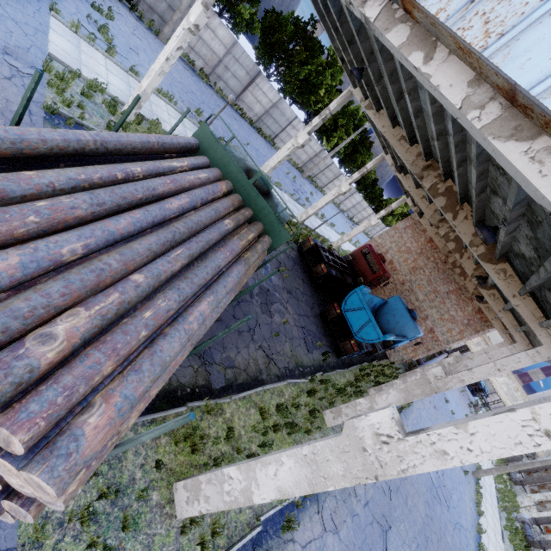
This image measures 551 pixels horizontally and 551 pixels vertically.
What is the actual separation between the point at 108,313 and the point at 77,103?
10097 mm

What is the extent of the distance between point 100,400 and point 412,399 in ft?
32.9

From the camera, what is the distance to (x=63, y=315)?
249 centimetres

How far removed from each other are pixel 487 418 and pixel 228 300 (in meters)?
3.82

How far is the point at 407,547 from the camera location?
437 inches

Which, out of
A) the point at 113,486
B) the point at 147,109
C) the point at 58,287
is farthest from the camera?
the point at 147,109

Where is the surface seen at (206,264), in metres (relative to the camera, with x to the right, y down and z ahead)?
(-1.08, -0.17, 4.28)

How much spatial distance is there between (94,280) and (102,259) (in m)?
0.30

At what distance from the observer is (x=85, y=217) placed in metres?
3.16

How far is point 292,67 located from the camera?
80.4ft

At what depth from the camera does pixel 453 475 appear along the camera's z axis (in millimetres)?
20328

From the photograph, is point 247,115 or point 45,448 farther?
point 247,115

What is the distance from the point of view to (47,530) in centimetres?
409

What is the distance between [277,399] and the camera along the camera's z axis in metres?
9.56

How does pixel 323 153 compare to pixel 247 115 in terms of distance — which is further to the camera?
pixel 323 153

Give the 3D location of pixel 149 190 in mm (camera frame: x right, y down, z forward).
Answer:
(-1872, -1259, 4090)

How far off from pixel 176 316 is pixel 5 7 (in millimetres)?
13014

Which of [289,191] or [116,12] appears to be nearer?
[116,12]

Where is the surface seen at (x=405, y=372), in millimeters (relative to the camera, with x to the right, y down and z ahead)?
(11059, 8212, 23359)

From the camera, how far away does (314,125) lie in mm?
14219

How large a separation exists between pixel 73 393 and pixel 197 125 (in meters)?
17.4

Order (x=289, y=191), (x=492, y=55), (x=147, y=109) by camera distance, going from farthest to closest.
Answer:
(x=289, y=191)
(x=147, y=109)
(x=492, y=55)

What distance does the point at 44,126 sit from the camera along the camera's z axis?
778 centimetres
